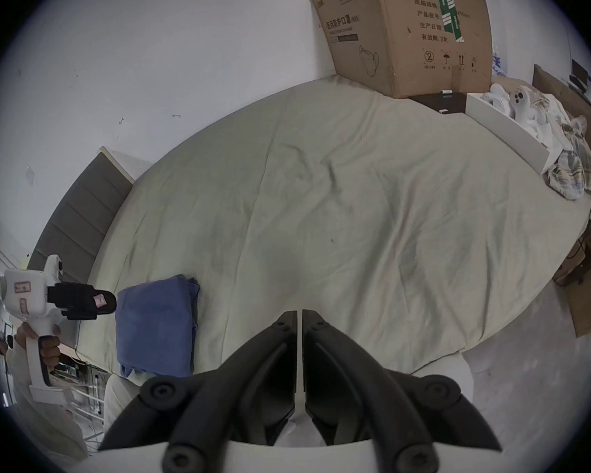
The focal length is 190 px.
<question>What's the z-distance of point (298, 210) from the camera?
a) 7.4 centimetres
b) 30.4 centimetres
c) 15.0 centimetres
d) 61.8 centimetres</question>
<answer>b) 30.4 centimetres</answer>
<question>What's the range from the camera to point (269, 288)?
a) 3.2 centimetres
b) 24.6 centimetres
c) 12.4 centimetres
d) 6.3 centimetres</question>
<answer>b) 24.6 centimetres</answer>
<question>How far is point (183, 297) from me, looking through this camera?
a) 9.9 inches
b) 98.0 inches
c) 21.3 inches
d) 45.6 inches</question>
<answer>a) 9.9 inches</answer>
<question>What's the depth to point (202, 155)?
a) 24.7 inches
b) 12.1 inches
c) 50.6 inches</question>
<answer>a) 24.7 inches</answer>
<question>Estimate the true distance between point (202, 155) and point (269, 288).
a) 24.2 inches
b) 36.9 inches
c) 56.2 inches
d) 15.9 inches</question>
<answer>a) 24.2 inches</answer>
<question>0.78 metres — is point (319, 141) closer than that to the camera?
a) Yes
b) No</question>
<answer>a) Yes</answer>
